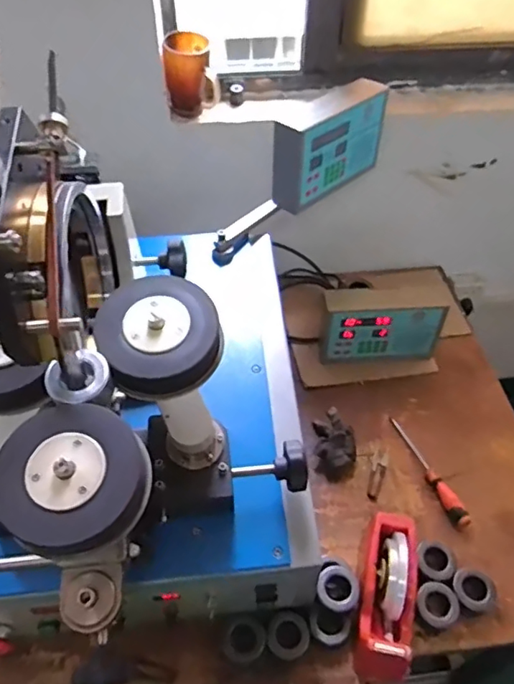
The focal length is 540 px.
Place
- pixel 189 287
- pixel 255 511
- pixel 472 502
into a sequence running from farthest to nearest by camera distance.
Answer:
pixel 472 502, pixel 255 511, pixel 189 287

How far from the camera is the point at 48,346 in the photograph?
51.6 centimetres

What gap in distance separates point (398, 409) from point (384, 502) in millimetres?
184

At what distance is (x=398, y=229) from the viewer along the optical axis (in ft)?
3.769

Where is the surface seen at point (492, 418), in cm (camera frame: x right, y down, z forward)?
(43.6, 14.2, 100.4)

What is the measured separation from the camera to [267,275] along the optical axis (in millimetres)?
930

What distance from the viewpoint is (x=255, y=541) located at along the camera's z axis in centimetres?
67.7

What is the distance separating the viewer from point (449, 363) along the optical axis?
1086 millimetres

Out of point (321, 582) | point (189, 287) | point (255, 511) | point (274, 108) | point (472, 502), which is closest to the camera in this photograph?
point (189, 287)

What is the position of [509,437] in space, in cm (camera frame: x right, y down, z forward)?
(45.4, 17.2, 97.5)

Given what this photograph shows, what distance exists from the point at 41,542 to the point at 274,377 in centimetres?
41.4

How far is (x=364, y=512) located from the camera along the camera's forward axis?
88.7 centimetres

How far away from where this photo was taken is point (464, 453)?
94.1 centimetres

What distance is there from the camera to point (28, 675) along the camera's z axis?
73.7cm

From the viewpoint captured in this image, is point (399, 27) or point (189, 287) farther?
point (399, 27)

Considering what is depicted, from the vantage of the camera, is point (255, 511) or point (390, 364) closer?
point (255, 511)

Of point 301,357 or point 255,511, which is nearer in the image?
point 255,511

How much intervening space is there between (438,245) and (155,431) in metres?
0.835

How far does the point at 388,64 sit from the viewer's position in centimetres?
100.4

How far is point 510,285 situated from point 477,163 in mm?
383

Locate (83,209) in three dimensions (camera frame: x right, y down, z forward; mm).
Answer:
(-212, -162, 664)

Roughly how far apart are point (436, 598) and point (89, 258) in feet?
2.245

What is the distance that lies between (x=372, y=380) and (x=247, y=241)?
363 mm
